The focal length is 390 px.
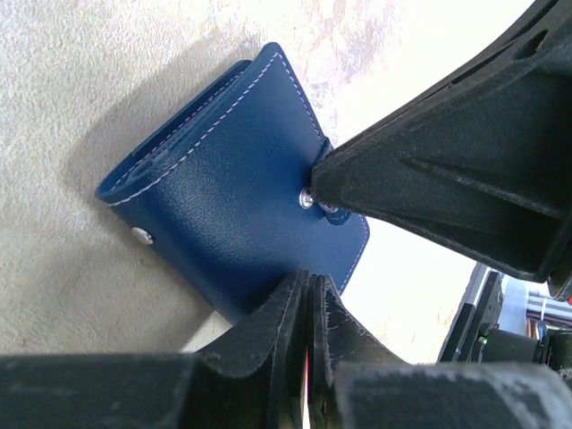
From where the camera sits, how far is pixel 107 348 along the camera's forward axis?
0.392 ft

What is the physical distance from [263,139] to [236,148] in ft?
0.039

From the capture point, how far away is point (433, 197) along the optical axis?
122 millimetres

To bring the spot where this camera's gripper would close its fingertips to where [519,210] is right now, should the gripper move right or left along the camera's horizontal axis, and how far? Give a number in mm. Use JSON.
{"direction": "right", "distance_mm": 64}

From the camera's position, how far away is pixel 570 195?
97mm

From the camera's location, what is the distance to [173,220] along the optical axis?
11.2 cm

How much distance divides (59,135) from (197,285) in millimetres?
57

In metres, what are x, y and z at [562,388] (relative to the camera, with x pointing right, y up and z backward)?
(0.024, -0.015, -0.030)

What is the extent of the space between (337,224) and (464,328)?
0.313 m

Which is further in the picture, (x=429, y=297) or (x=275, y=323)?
(x=429, y=297)

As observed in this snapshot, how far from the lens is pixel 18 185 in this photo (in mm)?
100

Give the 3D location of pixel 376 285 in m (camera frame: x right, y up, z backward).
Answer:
(0.059, -0.046, -0.241)

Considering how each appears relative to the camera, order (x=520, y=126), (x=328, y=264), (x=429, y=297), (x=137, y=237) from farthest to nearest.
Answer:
(x=429, y=297), (x=328, y=264), (x=137, y=237), (x=520, y=126)

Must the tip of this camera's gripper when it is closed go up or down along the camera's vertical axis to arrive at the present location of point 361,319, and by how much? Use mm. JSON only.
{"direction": "down", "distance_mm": 39}

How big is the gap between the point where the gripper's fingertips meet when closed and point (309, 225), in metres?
0.022

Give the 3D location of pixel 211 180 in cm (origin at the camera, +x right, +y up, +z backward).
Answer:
(-2.2, 1.0, -11.8)

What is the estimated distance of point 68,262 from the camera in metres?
0.109

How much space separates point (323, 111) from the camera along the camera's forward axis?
0.183 meters

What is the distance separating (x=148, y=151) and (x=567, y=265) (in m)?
0.125

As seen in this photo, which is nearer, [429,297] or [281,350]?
[281,350]

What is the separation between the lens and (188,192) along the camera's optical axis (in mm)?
113

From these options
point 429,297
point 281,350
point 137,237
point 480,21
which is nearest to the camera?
point 281,350

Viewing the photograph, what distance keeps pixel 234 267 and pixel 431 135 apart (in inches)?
2.96

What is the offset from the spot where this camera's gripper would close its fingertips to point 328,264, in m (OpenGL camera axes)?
(0.010, 0.004, -0.018)

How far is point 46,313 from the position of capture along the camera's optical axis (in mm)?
107

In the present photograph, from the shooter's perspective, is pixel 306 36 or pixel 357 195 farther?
pixel 306 36

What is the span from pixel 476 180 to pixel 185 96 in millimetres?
96
